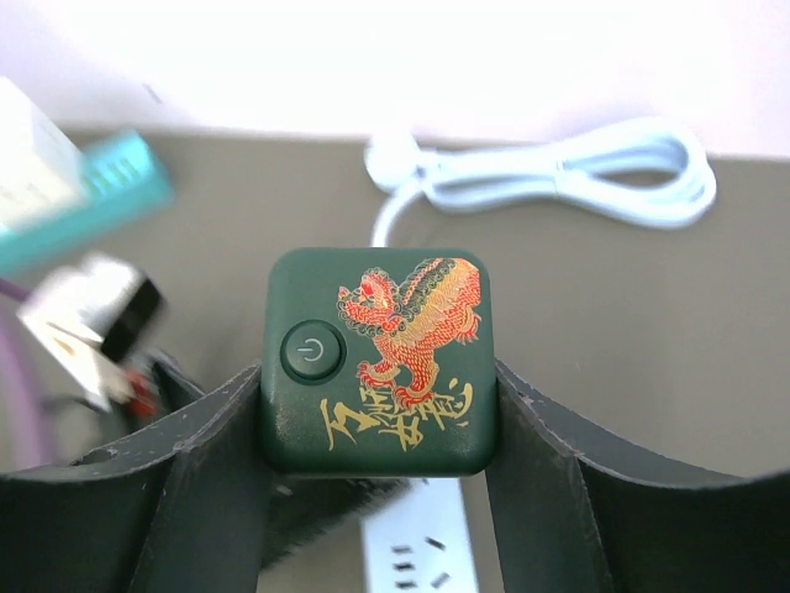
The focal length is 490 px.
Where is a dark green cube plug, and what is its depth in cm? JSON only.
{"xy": [379, 376], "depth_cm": 11.1}
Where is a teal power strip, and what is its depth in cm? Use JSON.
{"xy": [127, 184], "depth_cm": 35.8}
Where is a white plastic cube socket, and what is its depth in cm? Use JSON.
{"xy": [40, 159], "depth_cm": 31.4}
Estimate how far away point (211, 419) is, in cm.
9.3
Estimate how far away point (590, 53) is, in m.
0.279
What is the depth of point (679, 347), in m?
0.263
